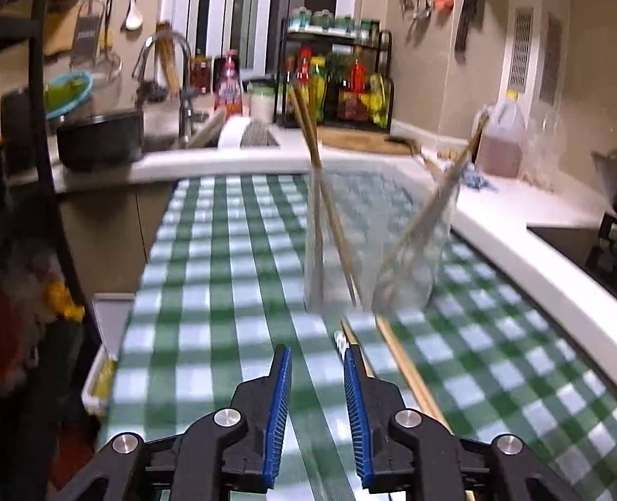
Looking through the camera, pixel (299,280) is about 16.0 in away.
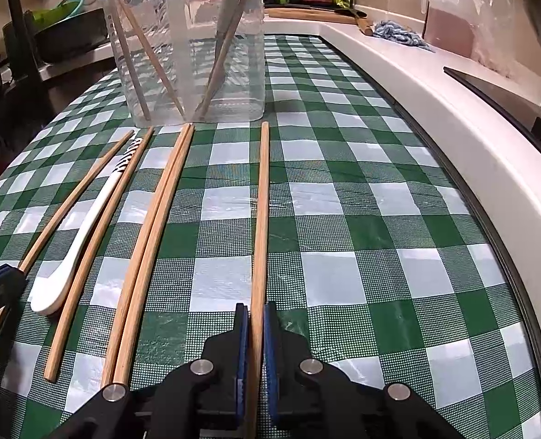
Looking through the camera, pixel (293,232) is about 6.5 in away.
